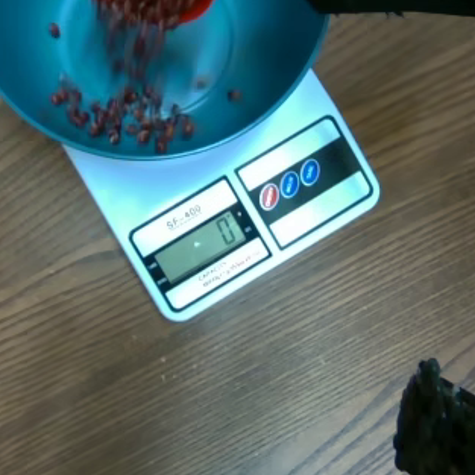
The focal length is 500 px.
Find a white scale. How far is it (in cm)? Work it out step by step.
Location: (219, 211)
Edges: (119, 239), (339, 113)
Size in the image = sqrt((339 - 119)^2 + (239 - 113)^2) = 254 px
Actual size ≈ 15.1 cm
Distance from the camera = focal length * actual size / size in the image = 500 * 15.1 / 254 = 29.7 cm
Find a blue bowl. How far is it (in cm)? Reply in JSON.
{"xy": [245, 50], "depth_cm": 27.8}
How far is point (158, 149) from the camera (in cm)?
26.2
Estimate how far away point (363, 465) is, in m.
0.30
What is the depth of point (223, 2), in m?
0.28
